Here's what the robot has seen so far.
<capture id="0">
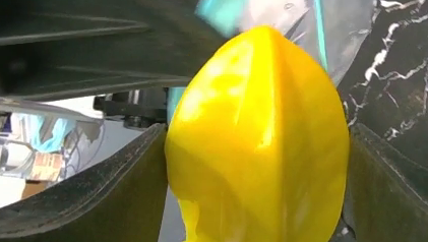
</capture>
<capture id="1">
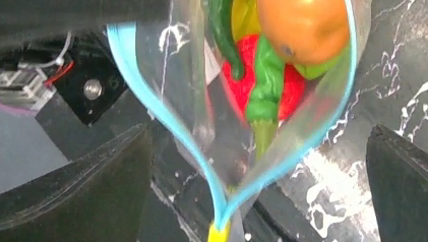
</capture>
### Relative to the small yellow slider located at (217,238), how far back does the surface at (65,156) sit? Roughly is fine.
Around 11 inches.

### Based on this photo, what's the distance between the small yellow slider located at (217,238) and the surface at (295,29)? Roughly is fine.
Around 4 inches.

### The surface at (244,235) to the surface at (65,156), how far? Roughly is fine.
Around 8 inches.

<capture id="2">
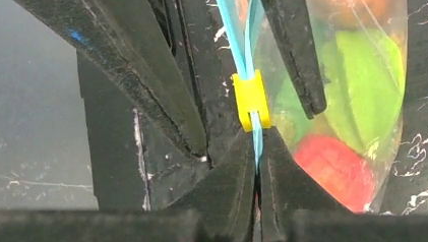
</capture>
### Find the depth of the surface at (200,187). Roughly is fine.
Around 4 inches.

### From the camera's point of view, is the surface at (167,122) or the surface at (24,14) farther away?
The surface at (24,14).

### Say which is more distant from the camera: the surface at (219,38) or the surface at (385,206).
The surface at (219,38).

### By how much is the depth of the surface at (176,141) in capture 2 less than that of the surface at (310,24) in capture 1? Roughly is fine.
4 inches.

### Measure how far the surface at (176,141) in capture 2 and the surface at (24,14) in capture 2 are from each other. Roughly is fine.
Around 20 inches.

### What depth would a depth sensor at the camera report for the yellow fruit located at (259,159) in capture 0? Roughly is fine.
Around 5 inches.

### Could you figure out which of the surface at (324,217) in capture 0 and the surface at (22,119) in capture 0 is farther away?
The surface at (22,119) in capture 0.

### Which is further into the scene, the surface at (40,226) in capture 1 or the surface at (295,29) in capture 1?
The surface at (295,29) in capture 1.

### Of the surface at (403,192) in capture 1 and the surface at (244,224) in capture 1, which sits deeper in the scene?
The surface at (244,224) in capture 1.

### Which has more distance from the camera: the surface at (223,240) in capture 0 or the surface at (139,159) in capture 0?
The surface at (223,240) in capture 0.

